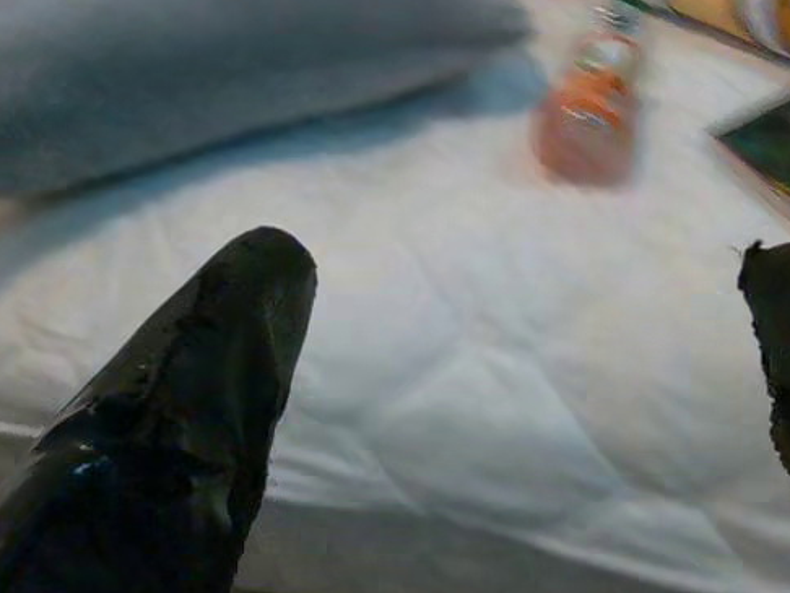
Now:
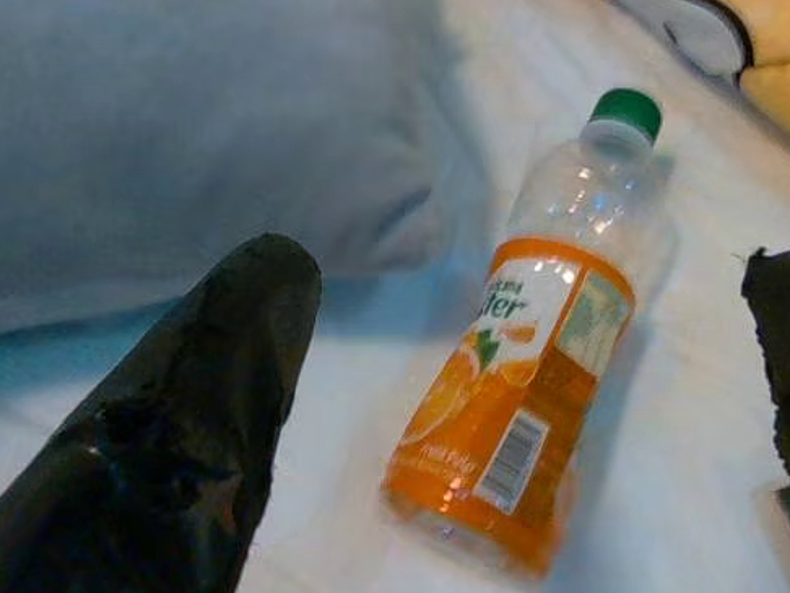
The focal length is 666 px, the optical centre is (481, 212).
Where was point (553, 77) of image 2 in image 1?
[563, 19]
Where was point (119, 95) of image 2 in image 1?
out of view
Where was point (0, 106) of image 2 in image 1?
out of view
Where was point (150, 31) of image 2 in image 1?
out of view
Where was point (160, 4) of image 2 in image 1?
out of view
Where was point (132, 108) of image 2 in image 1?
out of view
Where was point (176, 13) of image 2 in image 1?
out of view
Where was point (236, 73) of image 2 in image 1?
out of view
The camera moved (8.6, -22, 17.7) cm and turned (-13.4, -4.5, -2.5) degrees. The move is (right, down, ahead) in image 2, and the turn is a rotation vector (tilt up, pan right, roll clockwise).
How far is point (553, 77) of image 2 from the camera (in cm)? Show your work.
In image 1: (563, 19)
Lens distortion: small
Without the rotation = (563, 19) rotated by (13.4, 4.5, 2.5) degrees = (642, -164)
Disparity in y = -164 - 77 = -241 px
Pixels from centre = -164 - 212 = -376 px
Depth = (focal length * move down - pixels from centre * move ahead) / disparity = (666 * (-22) - (-376) * 17.7) / (-241) = (-14652 - (-6655.2)) / (-241) = -7996.8 / (-241) = 33.2 cm
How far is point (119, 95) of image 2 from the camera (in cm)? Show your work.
In image 1: out of view, so can't triangulate
Depth: about 18.3 cm
